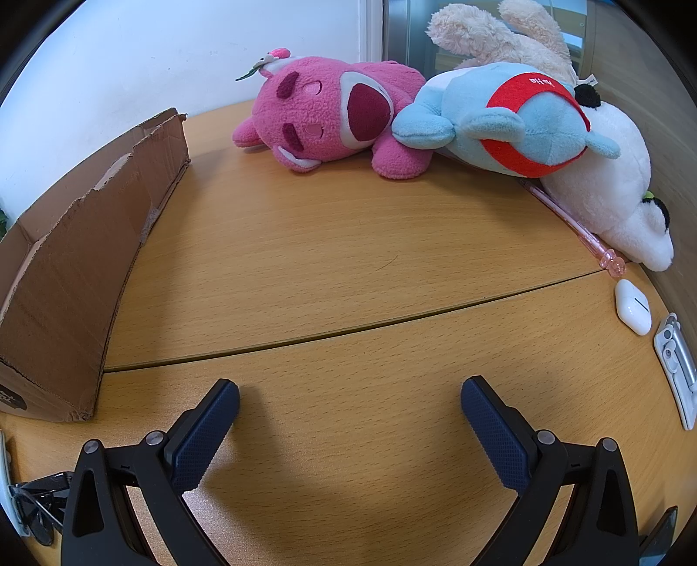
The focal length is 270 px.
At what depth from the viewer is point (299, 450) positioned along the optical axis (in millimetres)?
106

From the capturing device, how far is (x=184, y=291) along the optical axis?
0.524 feet

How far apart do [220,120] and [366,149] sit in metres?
0.424

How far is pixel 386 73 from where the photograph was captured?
249 mm

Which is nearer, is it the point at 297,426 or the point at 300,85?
the point at 297,426

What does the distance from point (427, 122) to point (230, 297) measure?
0.215 meters

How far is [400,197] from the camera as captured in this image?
21.5 cm

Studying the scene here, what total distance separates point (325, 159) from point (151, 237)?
190mm

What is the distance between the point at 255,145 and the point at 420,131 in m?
0.216

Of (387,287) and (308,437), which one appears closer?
(308,437)

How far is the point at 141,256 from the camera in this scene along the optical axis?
0.607ft

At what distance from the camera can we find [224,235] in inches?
7.56

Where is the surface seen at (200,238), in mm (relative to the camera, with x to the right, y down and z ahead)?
(-122, -52, 191)

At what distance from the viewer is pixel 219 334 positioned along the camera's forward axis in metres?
0.141

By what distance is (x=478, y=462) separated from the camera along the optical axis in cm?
9.8

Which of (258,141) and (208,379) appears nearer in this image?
(208,379)

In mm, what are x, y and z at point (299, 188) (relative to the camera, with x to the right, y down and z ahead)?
(-45, -104, 227)

